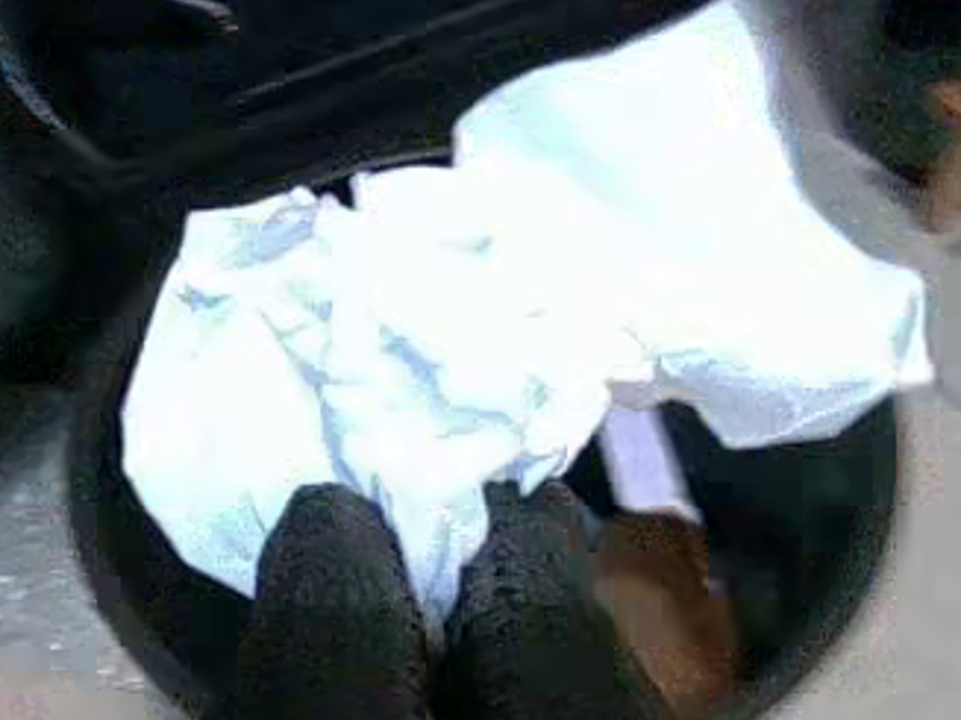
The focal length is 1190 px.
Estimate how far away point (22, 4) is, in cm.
51.0
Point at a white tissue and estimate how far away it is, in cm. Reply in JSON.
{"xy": [421, 342], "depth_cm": 10.0}
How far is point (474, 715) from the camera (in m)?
0.071
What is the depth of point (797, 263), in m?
0.117
